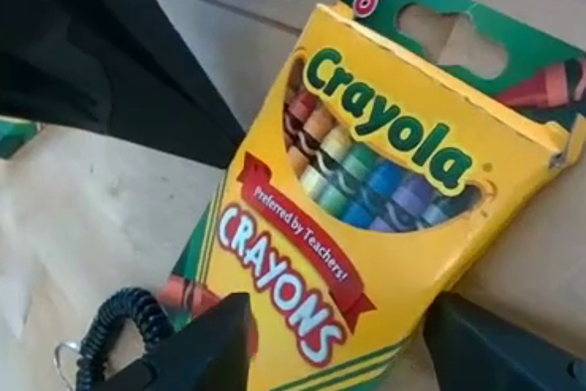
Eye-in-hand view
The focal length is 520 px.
Query: teleop check: sideways distance from claw to the crayon box seen at (399, 151)?
Result: right by 0.009 meters
Query: Vertical offset of the crayon box seen at (399, 151) w.r.t. gripper axis, end-effector frame.
(A) up by 0.034 meters (B) down by 0.034 meters
Result: A
Query: How far forward of the tool tip is the crayon box seen at (399, 151), along the tool axis?
Result: 0.011 meters
